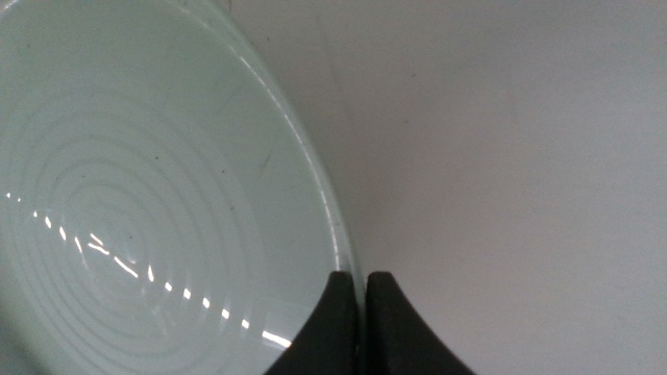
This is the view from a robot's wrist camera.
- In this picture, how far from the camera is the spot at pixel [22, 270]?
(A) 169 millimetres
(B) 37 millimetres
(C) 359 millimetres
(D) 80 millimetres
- (A)
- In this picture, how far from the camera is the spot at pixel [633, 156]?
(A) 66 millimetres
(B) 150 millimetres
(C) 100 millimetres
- (B)
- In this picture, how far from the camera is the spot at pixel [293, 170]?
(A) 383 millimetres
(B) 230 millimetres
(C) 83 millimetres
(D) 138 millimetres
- (D)
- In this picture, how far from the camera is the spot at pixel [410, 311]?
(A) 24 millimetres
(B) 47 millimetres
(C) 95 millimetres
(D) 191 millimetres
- (C)
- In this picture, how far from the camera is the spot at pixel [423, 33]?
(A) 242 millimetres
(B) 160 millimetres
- (B)
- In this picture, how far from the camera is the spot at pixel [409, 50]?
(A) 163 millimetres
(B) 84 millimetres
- (A)
